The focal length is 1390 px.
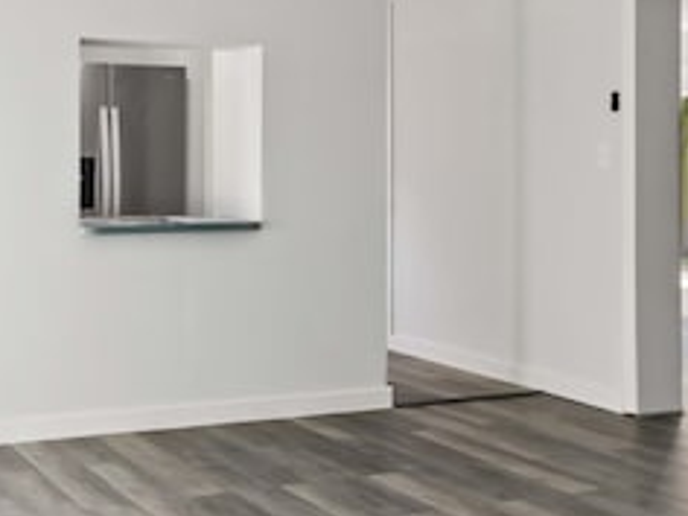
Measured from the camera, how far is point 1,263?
19.4 ft

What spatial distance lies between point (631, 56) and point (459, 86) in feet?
5.09

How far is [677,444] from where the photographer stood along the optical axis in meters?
5.98

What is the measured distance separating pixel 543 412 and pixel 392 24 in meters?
2.91

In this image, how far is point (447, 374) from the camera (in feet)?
25.3

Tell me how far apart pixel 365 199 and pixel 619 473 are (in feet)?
6.44

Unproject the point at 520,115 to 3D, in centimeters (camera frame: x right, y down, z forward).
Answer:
(93, -76, 731)

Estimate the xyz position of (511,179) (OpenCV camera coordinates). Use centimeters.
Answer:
(89, -42, 741)

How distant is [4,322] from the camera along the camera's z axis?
5.94 metres

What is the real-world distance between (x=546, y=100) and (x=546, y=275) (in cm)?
90

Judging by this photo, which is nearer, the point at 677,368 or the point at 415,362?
the point at 677,368

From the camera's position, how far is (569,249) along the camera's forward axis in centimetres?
697

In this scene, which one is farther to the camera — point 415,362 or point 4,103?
point 415,362

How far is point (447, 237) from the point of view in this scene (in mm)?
8013

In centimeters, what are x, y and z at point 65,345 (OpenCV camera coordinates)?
(-121, 38, 607)

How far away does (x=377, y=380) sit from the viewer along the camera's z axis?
679 cm

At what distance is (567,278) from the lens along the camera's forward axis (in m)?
7.00

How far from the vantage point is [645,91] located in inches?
255

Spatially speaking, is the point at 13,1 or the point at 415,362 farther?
the point at 415,362

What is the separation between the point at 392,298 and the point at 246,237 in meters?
2.34

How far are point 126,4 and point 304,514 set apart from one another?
2538mm
